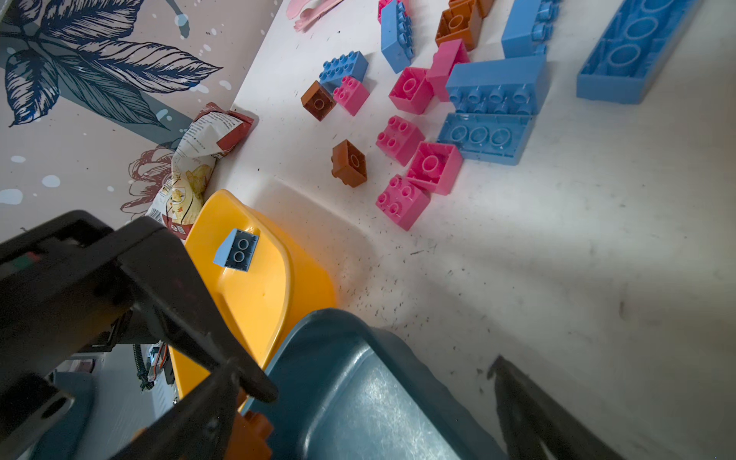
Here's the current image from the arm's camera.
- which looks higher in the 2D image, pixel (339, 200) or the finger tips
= pixel (339, 200)
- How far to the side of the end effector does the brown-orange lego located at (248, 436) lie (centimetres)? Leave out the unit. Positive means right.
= -4.3
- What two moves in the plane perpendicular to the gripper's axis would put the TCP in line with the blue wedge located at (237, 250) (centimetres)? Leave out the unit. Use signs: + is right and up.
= (-16.7, -9.2)
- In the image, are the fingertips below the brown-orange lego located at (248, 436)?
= no
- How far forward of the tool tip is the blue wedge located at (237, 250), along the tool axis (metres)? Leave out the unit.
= 0.229
